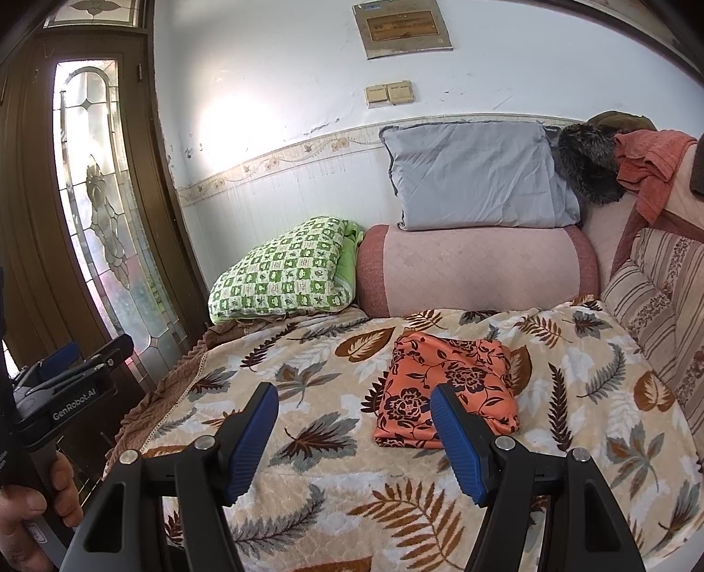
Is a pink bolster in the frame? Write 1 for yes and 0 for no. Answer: 1
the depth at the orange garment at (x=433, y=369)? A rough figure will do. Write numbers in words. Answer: four hundred ninety-nine millimetres
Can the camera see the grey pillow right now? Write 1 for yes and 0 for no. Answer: 1
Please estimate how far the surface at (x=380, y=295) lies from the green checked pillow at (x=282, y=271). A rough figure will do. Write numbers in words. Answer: three hundred ten millimetres
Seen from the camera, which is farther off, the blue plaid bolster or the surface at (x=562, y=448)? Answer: no blue plaid bolster visible
